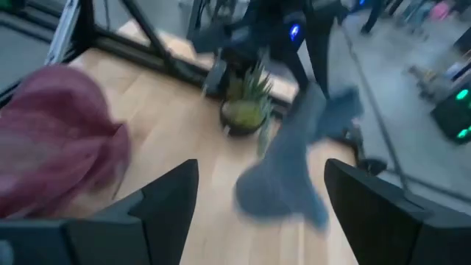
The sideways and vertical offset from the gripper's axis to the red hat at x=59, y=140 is 25.4 centimeters left and 6.9 centimeters down.
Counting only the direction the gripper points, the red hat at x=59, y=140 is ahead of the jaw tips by 20.9 centimeters.
